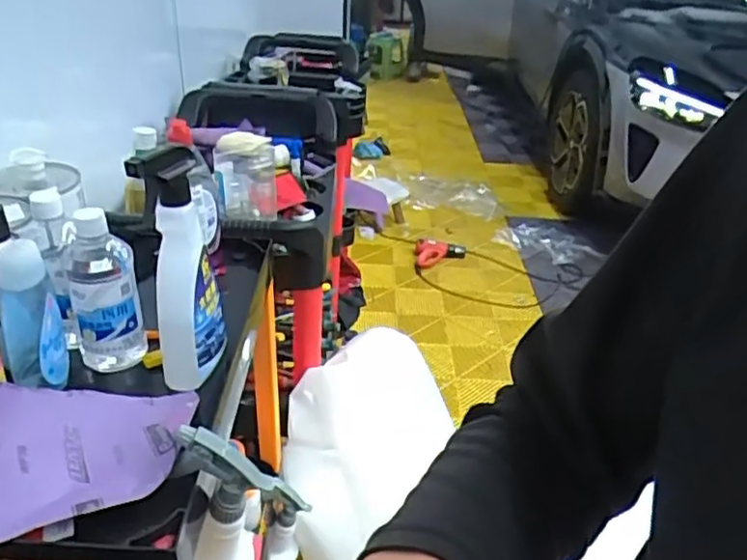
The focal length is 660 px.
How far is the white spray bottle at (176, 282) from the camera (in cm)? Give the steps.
Endpoints: (157, 148), (201, 386)
Physical span ≈ 24.7 cm
Apparent span = √((201 − 157)² + (386 − 148)²) = 242 px
Depth = focal length × physical span / apparent span = 660 × 24.7 / 242 = 67.4 cm
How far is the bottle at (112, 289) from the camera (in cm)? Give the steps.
Endpoints: (89, 207), (117, 372)
Physical span ≈ 17.9 cm
Apparent span = √((117 − 89)² + (372 − 207)²) = 167 px
Depth = focal length × physical span / apparent span = 660 × 17.9 / 167 = 70.7 cm
